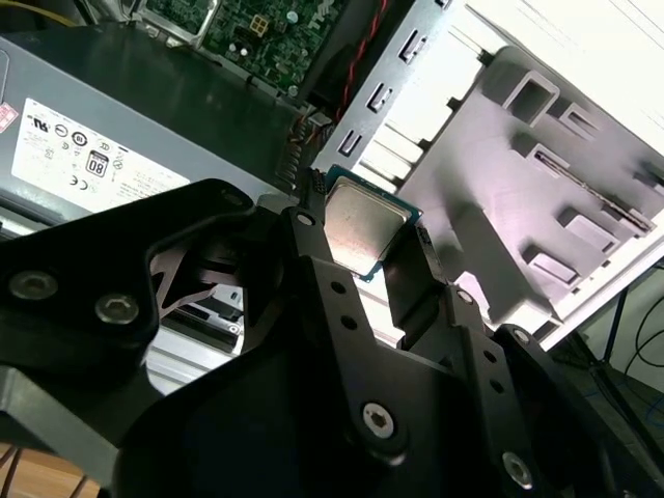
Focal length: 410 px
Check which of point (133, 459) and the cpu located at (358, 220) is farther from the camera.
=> The cpu located at (358, 220).
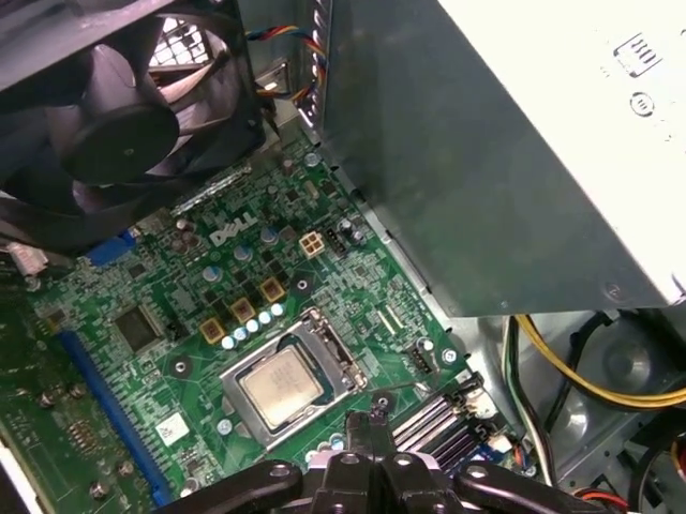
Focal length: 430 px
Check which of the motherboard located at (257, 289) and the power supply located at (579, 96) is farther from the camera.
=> The motherboard.
